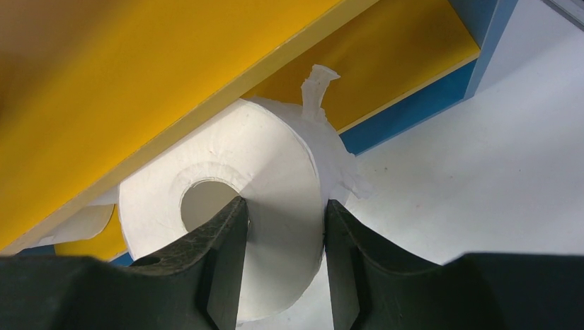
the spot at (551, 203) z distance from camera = 289 millimeters
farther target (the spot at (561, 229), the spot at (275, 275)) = The spot at (561, 229)
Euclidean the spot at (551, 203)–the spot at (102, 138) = 369 millimeters
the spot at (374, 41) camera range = 224 millimeters
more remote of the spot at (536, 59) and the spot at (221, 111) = The spot at (536, 59)
